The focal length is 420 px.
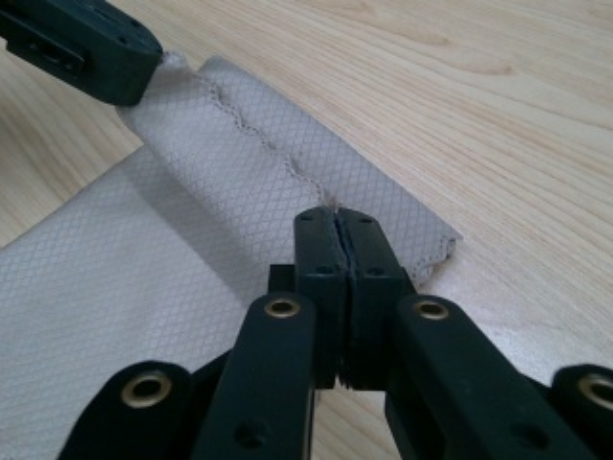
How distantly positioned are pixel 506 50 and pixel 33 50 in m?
0.193

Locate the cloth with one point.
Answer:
(181, 250)

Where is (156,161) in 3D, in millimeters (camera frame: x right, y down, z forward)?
(-62, -28, 171)

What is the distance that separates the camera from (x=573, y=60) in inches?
7.48

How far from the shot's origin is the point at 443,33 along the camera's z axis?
20.6cm

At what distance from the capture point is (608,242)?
14.4 centimetres

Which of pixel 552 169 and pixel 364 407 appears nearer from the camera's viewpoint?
pixel 364 407

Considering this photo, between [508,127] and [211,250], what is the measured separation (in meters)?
0.130

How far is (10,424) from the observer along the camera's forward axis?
0.129 meters

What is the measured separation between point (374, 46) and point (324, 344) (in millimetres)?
172

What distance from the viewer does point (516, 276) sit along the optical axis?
140 millimetres

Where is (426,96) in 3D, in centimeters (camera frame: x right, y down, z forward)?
(5.3, -5.9, 18.6)

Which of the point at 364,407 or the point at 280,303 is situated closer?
the point at 280,303

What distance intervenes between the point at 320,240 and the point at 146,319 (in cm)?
7.6

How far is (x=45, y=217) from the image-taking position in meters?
0.169

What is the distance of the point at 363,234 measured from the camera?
0.294 feet

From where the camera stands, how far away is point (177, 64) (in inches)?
5.45

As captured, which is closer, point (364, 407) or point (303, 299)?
point (303, 299)
